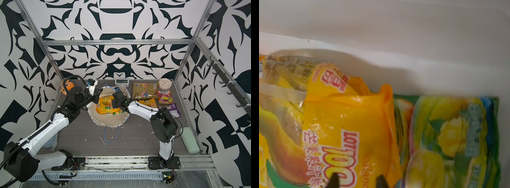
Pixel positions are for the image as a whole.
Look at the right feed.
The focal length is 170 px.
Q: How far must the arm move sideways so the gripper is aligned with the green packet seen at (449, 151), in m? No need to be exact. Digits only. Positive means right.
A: 0.07
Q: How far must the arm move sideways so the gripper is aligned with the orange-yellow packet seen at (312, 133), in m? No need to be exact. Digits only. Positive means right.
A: -0.04
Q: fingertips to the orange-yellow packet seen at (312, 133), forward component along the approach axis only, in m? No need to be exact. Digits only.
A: 0.04
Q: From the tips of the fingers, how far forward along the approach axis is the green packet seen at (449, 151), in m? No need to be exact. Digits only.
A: 0.03
